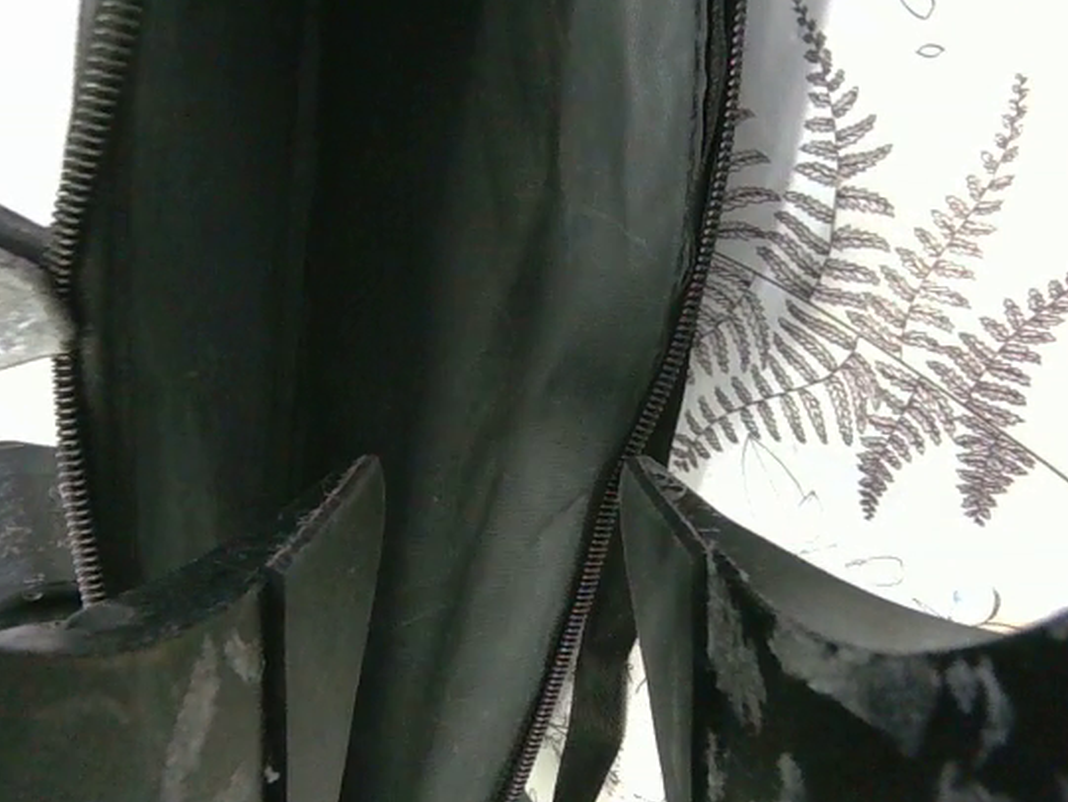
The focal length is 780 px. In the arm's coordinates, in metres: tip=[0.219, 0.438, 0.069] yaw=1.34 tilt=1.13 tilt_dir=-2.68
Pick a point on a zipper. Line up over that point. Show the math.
Zipper: at (662, 394)
Spot straight below the gripper: (660, 449)
Offset right in the picture ≈ 0.005 m
Offset up in the picture ≈ 0.014 m
Picture right, in the arm's axes = (cos(yaw), sin(yaw)) = (cos(1.34), sin(1.34)) = (0.229, 0.973)
Picture up, in the arm's axes = (-sin(yaw), cos(yaw)) = (-0.973, 0.229)
Move = offset right · picture right + offset up · picture up = 0.005 · (0.229, 0.973) + 0.014 · (-0.973, 0.229) = (-0.012, 0.008) m
Goal = tip + move = (0.219, 0.438) + (-0.012, 0.008) = (0.207, 0.446) m
Distance to move = √((-0.012)² + 0.008²) = 0.014 m
Already lined up (within 0.02 m)? 0.014 < 0.02, so yes
